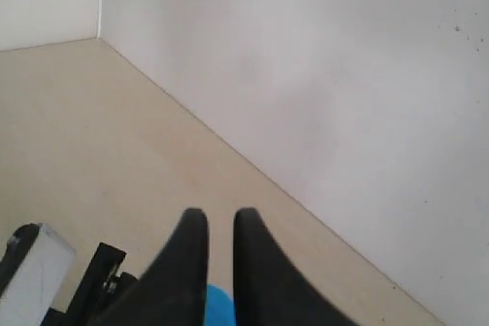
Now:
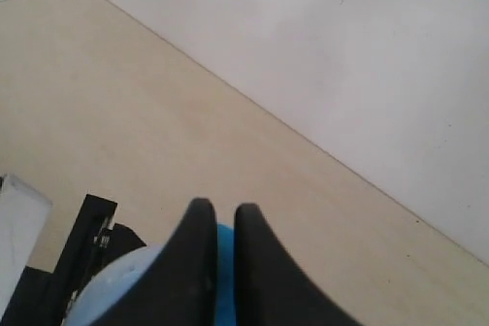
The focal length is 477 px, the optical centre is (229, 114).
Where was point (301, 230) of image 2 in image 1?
hidden
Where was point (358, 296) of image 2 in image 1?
out of view
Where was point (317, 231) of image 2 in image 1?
out of view
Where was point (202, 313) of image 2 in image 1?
on the gripper
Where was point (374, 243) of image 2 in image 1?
out of view
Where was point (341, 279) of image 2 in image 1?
out of view
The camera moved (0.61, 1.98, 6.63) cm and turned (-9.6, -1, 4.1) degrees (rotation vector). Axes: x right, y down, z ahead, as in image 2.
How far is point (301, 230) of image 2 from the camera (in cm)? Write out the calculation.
In image 1: hidden, so can't triangulate
Estimated depth ≈ 41.5 cm
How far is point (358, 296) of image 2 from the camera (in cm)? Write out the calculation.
In image 1: out of view, so can't triangulate
Estimated depth ≈ 37.5 cm
